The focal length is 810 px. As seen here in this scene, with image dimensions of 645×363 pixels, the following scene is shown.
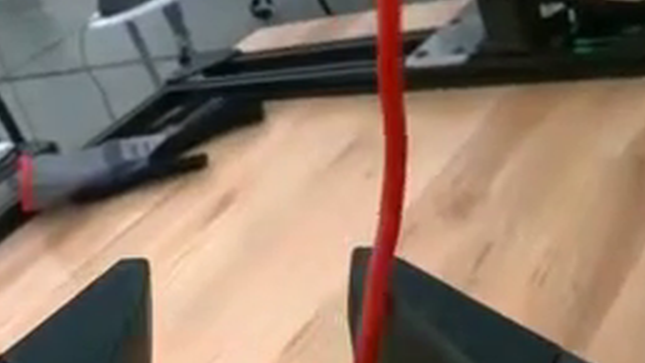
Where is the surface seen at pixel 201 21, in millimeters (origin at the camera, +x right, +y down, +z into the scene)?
(-615, -805, 4020)

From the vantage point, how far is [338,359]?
0.394 m

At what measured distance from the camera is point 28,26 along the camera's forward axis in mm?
4571

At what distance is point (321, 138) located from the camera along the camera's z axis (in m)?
0.619

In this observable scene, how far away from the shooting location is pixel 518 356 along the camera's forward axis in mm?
80

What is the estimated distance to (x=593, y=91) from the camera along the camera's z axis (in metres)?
0.539

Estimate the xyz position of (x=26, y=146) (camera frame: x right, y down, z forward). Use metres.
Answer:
(-1.222, -0.143, 3.195)

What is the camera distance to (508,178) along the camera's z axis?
0.484 metres

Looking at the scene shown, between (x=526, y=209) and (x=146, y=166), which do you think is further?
(x=146, y=166)

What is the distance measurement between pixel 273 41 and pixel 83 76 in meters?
3.521

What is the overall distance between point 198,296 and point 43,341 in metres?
0.415

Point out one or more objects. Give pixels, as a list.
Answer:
- red cord (388,123)

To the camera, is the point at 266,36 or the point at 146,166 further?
the point at 266,36

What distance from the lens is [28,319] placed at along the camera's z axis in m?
0.534

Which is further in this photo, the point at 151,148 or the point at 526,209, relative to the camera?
the point at 151,148

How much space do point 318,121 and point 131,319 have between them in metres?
0.567

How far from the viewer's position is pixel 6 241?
26.17 inches

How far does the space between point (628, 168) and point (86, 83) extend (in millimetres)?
3834
